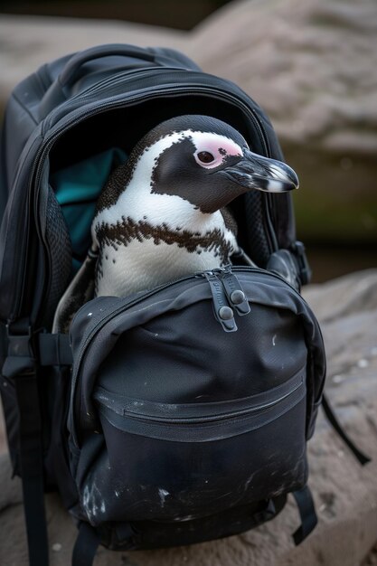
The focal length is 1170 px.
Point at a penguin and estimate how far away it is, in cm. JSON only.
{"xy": [171, 209], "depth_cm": 111.2}
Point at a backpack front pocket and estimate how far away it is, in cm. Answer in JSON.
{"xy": [190, 401], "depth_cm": 102.1}
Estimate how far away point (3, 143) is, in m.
1.337
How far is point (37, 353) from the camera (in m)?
1.153
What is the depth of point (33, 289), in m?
1.143
